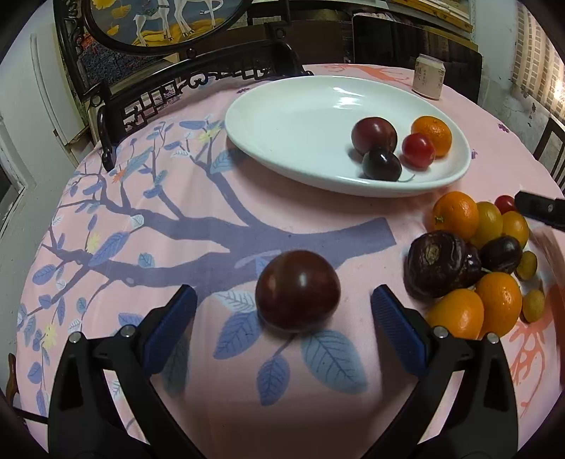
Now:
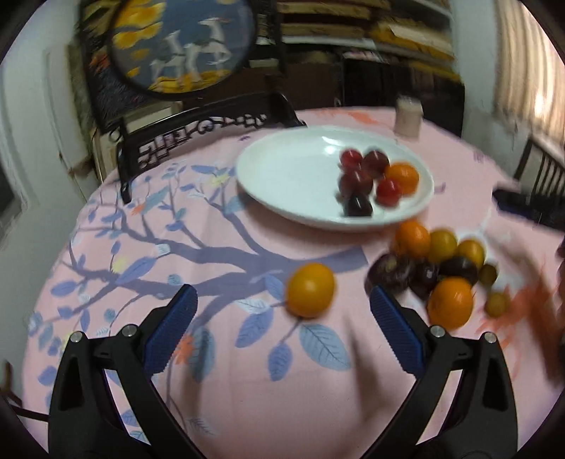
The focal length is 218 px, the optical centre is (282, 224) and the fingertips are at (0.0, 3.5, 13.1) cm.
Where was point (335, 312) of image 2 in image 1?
[352, 312]
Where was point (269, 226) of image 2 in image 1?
[266, 189]
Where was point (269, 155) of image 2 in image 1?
[267, 104]
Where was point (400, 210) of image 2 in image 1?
[434, 175]
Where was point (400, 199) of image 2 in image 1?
[432, 161]
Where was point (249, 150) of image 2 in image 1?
[244, 98]
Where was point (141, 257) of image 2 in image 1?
[114, 233]
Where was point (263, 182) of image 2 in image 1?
[260, 135]
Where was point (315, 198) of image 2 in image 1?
[326, 155]
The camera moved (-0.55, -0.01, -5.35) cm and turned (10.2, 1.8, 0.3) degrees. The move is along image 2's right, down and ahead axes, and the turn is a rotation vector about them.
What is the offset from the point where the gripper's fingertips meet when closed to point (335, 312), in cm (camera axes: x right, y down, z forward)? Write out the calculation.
Match in image 1: (352, 312)
Lens distortion: small
Without the rotation = (352, 312) rotated by (-10.2, -1.8, -0.3) degrees = (351, 360)
Parallax in y = 360 - 312 = 48 px
Pixels from centre = 360 - 224 = 136 px
Depth = (focal length * move down - pixels from centre * move ahead) / parallax = (218 * (-0.01) - 136 * (-5.35)) / 48 = (-2.18 - (-727.6)) / 48 = 725.42 / 48 = 15.1 cm
Right of the camera ~ 4.0 cm
Down from the camera ~ 6.7 cm
From the fingertips = (right, down, depth) - fingertips = (4.0, 6.7, 15.1) - (0.0, 3.5, 13.1) = (4.0, 3.2, 2.0) cm
Between the fingers? no
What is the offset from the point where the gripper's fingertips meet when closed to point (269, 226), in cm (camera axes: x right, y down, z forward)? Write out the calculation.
Match in image 1: (266, 189)
Lens distortion: too large to triangulate
Depth ~ 22.4 cm
Right of the camera = (x - centre x) * depth / focal length = (269 - 282) * 22.4 / 218 = -1.3 cm
Down from the camera = (y - centre y) * depth / focal length = (226 - 224) * 22.4 / 218 = 0.2 cm
From the fingertips = (right, down, depth) - fingertips = (-1.3, 0.2, 22.4) - (0.0, 3.5, 13.1) = (-1.3, -3.3, 9.3) cm
Between the fingers? no
